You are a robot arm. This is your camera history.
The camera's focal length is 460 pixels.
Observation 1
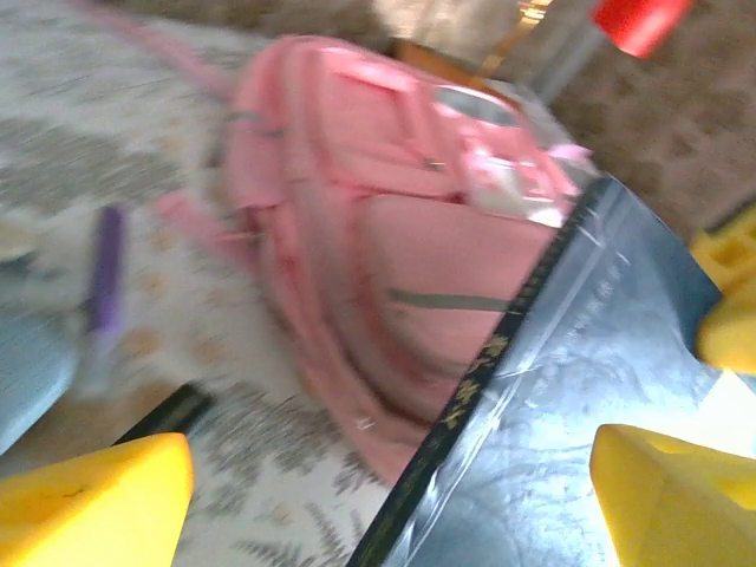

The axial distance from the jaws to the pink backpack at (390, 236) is 22 cm.
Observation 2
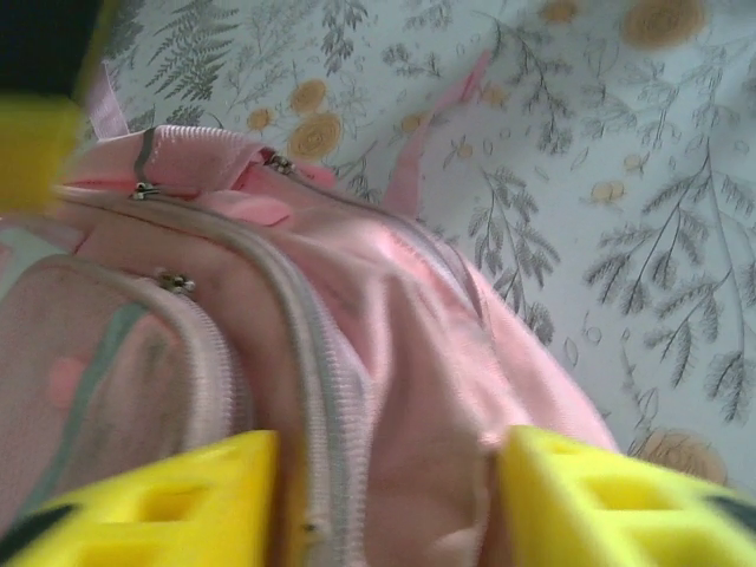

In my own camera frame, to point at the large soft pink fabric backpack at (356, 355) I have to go up.
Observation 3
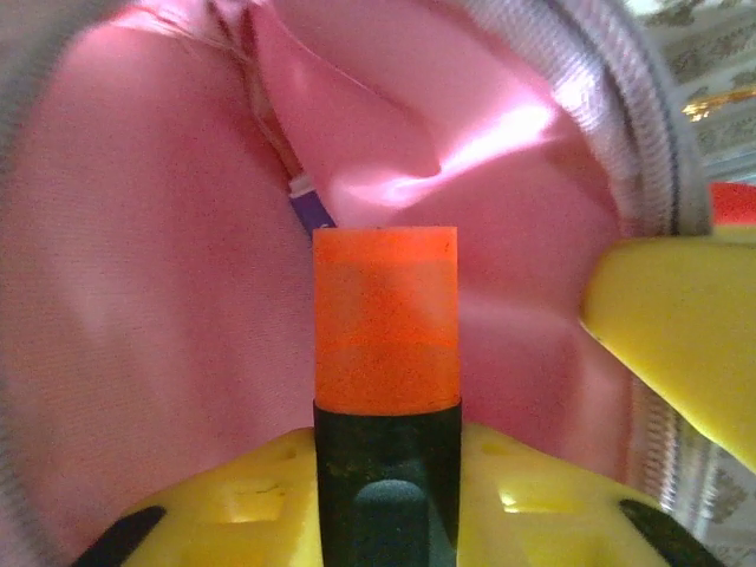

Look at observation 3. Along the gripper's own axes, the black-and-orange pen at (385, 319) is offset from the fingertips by 0 cm left, 3 cm up and 0 cm back.
